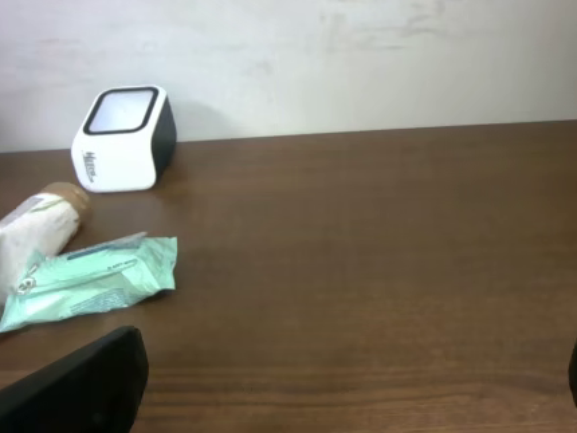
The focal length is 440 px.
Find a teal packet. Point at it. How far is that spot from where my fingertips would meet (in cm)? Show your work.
Where the fingertips would meet: pixel (354, 351), depth ~ 9.5 cm
Teal packet: pixel (93, 280), depth ~ 32.7 cm
Ahead = object depth - fingertip depth = 32.7 - 9.5 = 23.2 cm
Right of the fingertips ~ -19.8 cm
Down from the fingertips ~ 3.3 cm
Total distance = sqrt(ahead**2 + right**2 + down**2) = sqrt(23.2**2 + (-19.8)**2 + 3.3**2) = 30.7 cm
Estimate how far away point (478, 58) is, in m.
0.591
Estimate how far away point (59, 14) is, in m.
0.537
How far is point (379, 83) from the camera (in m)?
0.601
